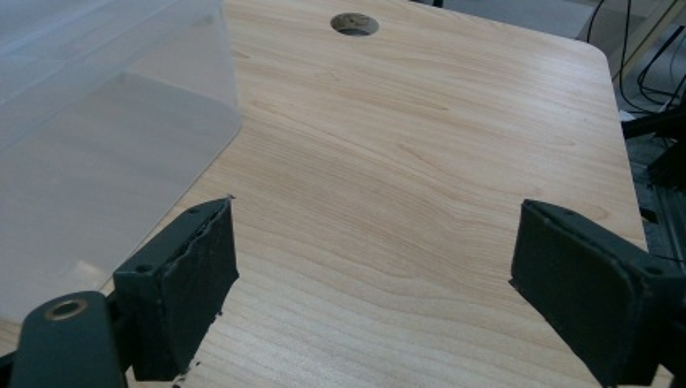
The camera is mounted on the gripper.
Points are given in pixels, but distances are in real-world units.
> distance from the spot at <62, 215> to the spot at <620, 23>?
59 inches
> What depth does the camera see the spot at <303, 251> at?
8 inches
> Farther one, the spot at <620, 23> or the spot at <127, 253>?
the spot at <620, 23>
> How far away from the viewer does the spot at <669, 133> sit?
39 inches
